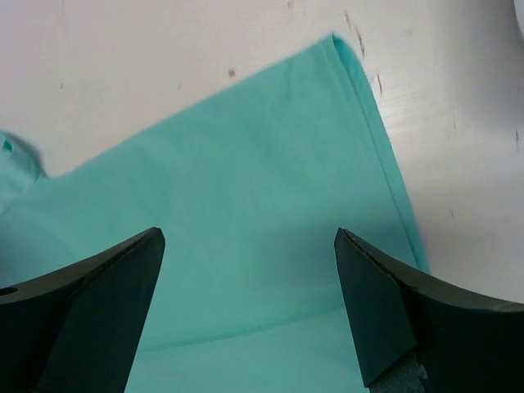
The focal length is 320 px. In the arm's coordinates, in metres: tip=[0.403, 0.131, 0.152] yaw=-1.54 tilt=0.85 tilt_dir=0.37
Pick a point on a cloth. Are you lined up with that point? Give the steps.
Cloth: at (250, 179)
Where the gripper would land, going straight down: (311, 205)
Offset right in the image: about -0.056 m
Offset up in the image: about 0.022 m
Image right, in the arm's axes = (cos(yaw), sin(yaw)) = (cos(-1.54), sin(-1.54)) = (0.031, -1.000)
Image up, in the arm's axes = (-sin(yaw), cos(yaw)) = (1.000, 0.031)
Move = offset right * image right + offset up * image up = -0.056 * (0.031, -1.000) + 0.022 * (1.000, 0.031) = (0.020, 0.057) m
Target = tip + move = (0.403, 0.131) + (0.020, 0.057) = (0.423, 0.188) m
Length of the move = sqrt(0.020^2 + 0.057^2) = 0.060 m
Lined up (within 0.02 m)? 0.060 >= 0.02, so no
